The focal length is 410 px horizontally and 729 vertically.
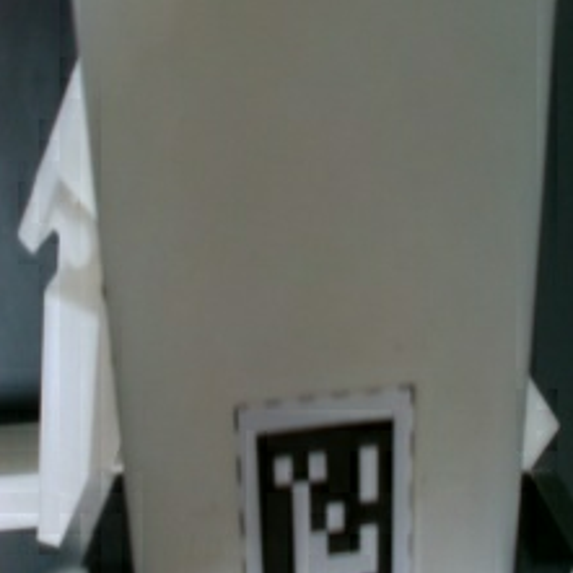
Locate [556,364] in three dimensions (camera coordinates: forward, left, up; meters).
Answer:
(0.257, -0.170, -0.028)

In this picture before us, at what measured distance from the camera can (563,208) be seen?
23.4cm

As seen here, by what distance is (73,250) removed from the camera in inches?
5.47

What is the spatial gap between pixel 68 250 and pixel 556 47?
0.237 metres

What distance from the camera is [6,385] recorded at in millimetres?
251

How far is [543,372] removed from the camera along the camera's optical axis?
25.8 cm

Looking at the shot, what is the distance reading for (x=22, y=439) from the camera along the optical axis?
25.0 centimetres

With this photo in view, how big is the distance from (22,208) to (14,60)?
0.045m

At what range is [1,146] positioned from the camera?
0.220 metres

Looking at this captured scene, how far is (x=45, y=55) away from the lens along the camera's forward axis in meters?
0.211

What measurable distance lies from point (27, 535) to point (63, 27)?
186 mm

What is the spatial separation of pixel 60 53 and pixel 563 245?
0.285m

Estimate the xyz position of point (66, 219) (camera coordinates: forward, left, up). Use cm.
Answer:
(13.9, 7.4, 1.3)

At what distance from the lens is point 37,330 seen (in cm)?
24.4

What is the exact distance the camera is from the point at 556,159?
0.748 ft

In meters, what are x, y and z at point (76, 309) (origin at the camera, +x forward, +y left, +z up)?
(0.135, 0.068, -0.004)
